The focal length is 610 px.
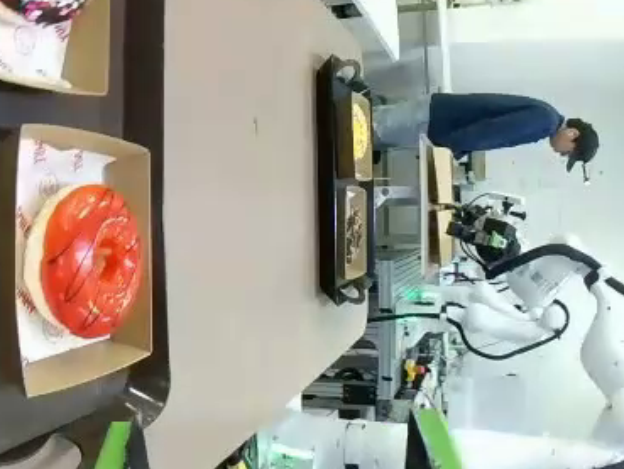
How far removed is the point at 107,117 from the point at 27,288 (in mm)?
154

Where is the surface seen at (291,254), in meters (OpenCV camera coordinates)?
(-0.026, 0.026, 0.797)

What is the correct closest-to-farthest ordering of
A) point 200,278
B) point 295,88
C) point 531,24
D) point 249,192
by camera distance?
point 200,278 → point 249,192 → point 295,88 → point 531,24

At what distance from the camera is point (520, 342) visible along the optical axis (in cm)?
256.5

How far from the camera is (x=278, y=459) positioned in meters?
1.079

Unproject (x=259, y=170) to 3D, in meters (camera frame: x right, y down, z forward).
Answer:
(-0.060, -0.074, 0.697)

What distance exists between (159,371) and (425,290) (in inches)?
106.19

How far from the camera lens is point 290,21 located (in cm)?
79.3

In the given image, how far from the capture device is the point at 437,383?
9.857 feet

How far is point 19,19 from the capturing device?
298mm

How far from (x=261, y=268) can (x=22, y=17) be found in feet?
1.454

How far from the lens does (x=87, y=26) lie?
0.353m

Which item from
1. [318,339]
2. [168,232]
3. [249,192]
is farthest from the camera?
[318,339]

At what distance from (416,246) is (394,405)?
30.36 inches

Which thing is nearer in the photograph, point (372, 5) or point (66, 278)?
point (66, 278)

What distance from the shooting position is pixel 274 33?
29.10 inches

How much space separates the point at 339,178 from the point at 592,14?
12.891ft

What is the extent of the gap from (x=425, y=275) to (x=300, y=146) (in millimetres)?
1990

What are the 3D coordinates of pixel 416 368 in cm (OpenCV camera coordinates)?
(51.0, 64.7, 289.7)

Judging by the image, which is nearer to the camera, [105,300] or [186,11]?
[105,300]

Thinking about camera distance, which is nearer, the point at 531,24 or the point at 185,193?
the point at 185,193

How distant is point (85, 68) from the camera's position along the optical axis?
13.90 inches

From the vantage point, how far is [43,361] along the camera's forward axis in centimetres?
32.7
